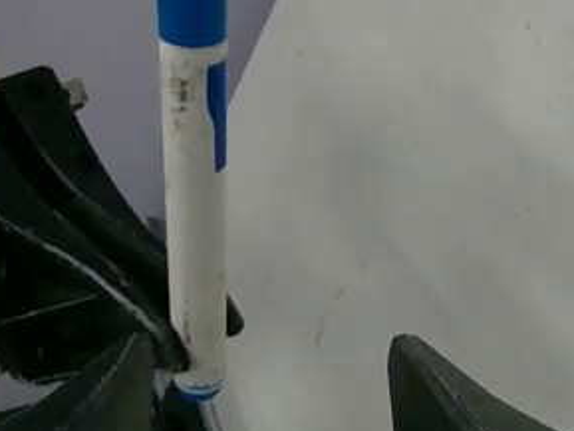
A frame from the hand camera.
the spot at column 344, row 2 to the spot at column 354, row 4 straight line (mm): 14
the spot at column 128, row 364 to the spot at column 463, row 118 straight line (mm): 297
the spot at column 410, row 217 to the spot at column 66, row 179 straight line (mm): 211
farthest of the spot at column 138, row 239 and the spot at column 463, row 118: spot at column 463, row 118
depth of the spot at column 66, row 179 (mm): 249
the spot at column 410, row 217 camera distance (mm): 411
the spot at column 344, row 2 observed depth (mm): 523
